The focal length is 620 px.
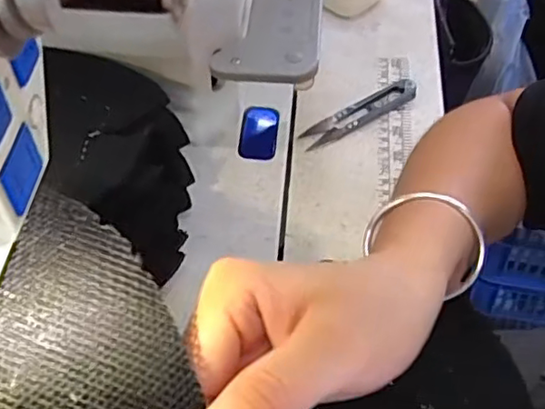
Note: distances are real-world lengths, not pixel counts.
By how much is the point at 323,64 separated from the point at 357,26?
0.183 ft

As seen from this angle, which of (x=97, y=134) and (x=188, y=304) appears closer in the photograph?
(x=97, y=134)

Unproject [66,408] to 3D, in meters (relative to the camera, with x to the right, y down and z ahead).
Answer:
(-0.058, 0.058, 0.183)

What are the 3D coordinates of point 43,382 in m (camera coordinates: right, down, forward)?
(-0.066, 0.051, 0.185)

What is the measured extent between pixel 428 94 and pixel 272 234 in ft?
0.572

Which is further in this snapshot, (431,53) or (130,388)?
(431,53)

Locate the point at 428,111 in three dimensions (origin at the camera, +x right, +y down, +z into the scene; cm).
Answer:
(12.2, -7.3, 47.4)

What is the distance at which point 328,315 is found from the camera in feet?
0.632

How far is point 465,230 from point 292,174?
0.190 m

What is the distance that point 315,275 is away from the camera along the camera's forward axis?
0.209 meters

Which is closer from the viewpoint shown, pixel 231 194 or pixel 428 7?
pixel 231 194

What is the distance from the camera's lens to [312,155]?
0.462 m

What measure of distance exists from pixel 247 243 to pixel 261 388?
251 millimetres

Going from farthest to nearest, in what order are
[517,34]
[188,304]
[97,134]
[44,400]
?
[517,34] → [188,304] → [97,134] → [44,400]

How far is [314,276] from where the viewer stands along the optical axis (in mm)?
208

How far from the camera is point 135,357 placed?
187 mm

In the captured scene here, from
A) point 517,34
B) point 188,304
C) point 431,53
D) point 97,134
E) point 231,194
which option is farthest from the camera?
point 517,34

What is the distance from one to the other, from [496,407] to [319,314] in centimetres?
17.1

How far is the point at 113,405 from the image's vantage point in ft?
0.600

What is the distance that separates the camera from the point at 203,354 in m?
0.190

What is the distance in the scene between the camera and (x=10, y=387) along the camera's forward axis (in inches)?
7.22

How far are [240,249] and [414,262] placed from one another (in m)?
0.195

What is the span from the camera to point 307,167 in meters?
0.457
